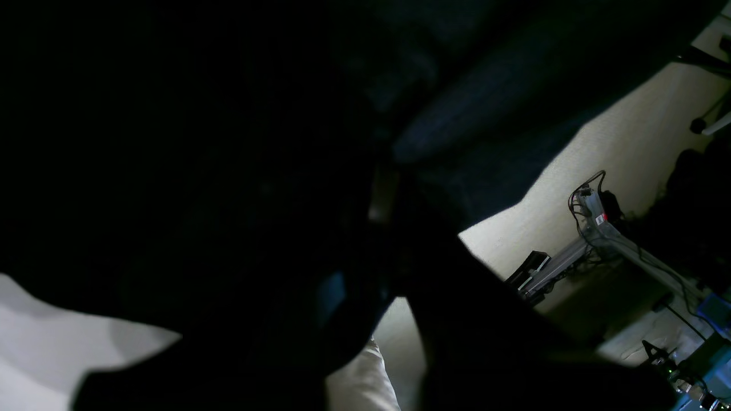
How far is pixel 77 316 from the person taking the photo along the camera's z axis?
104 millimetres

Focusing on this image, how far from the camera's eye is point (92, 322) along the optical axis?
0.350 feet

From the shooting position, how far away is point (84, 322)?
10.6 cm

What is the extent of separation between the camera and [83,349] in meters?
0.12
